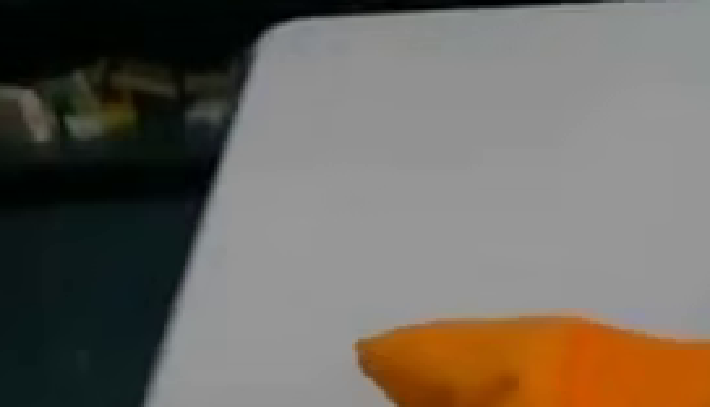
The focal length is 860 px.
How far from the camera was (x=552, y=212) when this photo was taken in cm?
39.0

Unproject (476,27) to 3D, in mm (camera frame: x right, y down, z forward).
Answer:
(80, -113, 562)

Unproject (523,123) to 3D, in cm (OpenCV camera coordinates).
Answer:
(9.1, -4.2, 45.8)

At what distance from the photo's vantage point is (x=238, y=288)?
378 millimetres

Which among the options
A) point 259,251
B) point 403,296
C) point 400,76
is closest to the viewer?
point 403,296

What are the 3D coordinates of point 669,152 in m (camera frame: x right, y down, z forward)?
(0.158, -0.026, 0.417)

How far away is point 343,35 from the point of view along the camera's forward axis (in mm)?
573

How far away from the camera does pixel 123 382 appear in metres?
1.558

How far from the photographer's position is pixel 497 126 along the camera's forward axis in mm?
459

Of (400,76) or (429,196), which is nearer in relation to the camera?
(429,196)

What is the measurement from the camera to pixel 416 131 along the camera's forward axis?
1.522 feet

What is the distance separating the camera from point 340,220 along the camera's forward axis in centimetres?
40.8

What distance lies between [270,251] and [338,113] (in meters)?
0.121

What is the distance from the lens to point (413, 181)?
42.7 cm

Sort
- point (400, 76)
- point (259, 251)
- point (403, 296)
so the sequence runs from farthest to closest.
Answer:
point (400, 76) → point (259, 251) → point (403, 296)

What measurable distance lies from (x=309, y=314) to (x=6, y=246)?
1.743 metres

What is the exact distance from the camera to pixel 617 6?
1.848 feet

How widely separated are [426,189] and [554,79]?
0.411 feet

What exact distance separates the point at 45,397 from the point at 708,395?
4.802 feet

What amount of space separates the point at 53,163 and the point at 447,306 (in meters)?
1.718

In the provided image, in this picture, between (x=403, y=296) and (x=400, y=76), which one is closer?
(x=403, y=296)

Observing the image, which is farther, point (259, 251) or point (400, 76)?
point (400, 76)

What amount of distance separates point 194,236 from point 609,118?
151.6 centimetres
